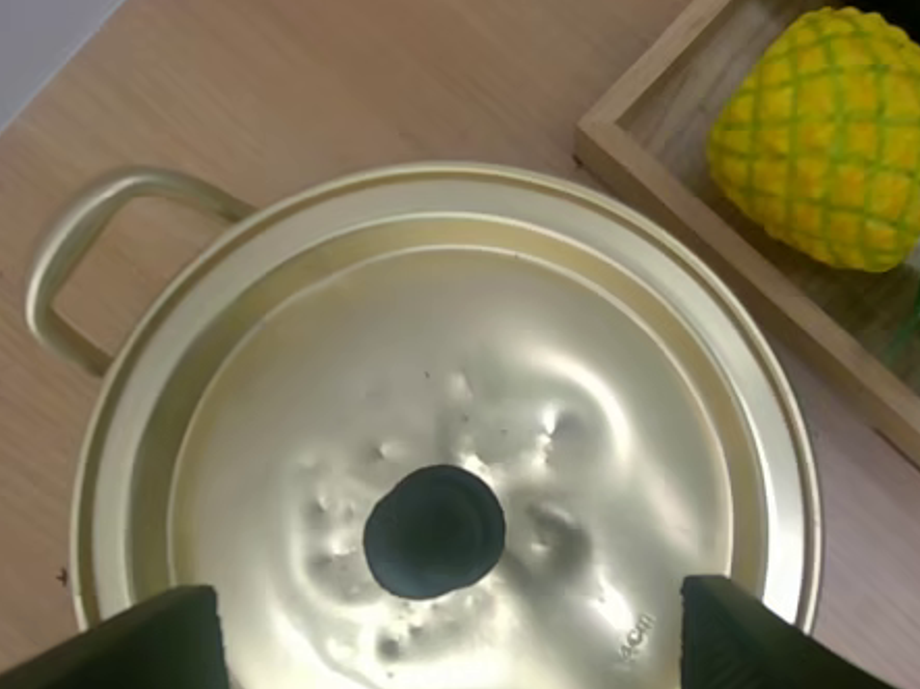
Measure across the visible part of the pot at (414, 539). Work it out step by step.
Physical span ≈ 17.0 cm
Edge pixels: (72, 535), (820, 545)
Span in pixels = √((820 − 72)² + (545 − 535)²) = 748 px
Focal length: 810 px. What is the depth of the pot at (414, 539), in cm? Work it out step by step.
Distance = focal length × physical span / span in pixels = 810 × 17.0 / 748 = 18.4 cm
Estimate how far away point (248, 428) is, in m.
0.190
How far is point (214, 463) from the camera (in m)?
0.190
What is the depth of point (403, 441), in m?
0.186
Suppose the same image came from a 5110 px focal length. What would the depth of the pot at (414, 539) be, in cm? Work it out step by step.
Distance = focal length × physical span / span in pixels = 5110 × 17.0 / 748 = 116.1 cm
